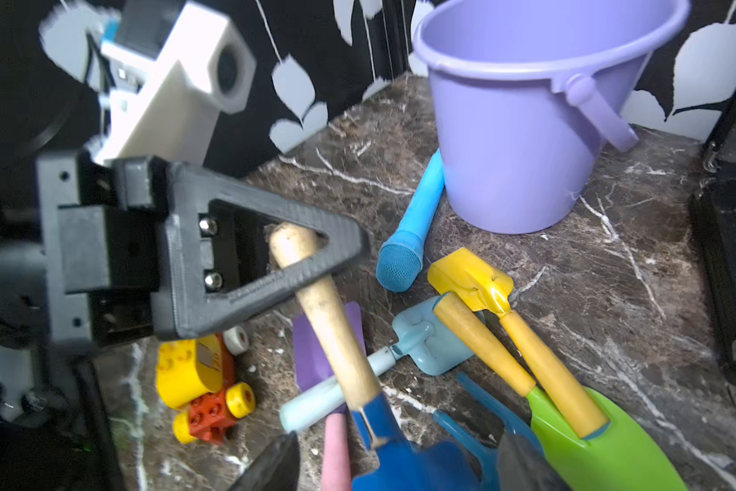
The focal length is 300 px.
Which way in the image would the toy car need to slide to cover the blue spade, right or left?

right

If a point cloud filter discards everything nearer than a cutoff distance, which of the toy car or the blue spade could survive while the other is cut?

the toy car

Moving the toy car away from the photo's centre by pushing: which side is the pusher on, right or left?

right

